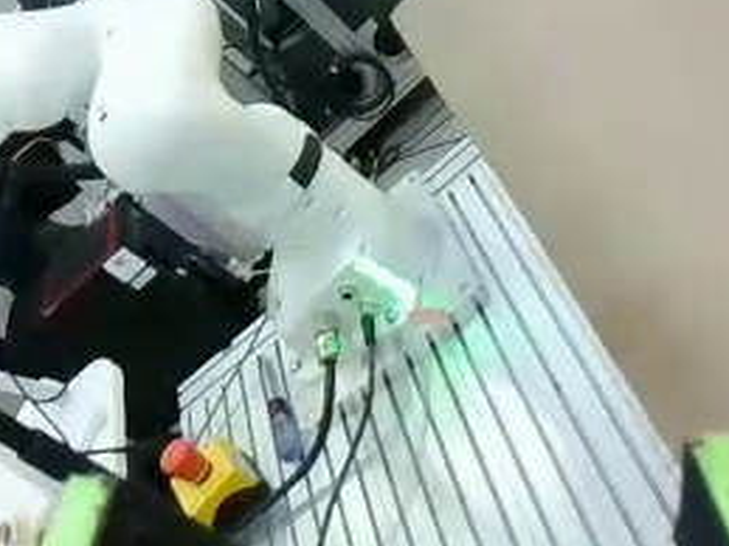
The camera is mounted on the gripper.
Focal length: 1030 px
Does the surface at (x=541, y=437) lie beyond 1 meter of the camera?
no
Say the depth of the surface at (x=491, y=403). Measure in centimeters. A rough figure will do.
Depth: 87 centimeters.
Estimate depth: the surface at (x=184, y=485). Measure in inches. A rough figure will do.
40 inches.
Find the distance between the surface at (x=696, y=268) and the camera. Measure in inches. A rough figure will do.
Roughly 24 inches from the viewpoint.
